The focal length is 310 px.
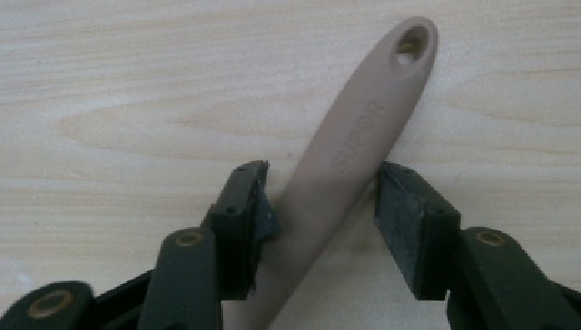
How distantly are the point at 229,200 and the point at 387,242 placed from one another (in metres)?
0.046

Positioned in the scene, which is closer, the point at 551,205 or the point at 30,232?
the point at 551,205

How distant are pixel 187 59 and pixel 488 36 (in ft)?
0.371

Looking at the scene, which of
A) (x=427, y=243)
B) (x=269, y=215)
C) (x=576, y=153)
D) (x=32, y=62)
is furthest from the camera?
(x=32, y=62)

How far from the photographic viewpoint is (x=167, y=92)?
12.4 centimetres

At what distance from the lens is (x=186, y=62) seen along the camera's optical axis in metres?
0.123

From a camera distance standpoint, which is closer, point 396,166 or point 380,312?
point 396,166

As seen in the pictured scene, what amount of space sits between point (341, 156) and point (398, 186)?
0.017 meters

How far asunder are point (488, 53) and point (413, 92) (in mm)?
50

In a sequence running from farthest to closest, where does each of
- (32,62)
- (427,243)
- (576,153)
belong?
1. (32,62)
2. (576,153)
3. (427,243)

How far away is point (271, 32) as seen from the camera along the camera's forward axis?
118mm

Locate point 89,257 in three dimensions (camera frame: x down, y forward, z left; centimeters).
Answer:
(4.0, 13.2, 8.6)

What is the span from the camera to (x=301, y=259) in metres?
0.090

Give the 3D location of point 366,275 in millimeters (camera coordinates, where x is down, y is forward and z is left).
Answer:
(43, 120, -29)

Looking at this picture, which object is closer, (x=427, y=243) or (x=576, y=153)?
(x=427, y=243)

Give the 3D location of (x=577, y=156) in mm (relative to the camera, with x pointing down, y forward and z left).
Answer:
(-3, 109, -103)

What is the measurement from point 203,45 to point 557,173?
0.460 feet

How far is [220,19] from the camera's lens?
120 millimetres

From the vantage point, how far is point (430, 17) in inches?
4.41

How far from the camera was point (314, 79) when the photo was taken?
0.118 metres

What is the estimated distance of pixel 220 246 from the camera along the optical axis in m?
0.071

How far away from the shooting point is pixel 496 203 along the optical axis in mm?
113

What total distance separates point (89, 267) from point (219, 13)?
11.9cm
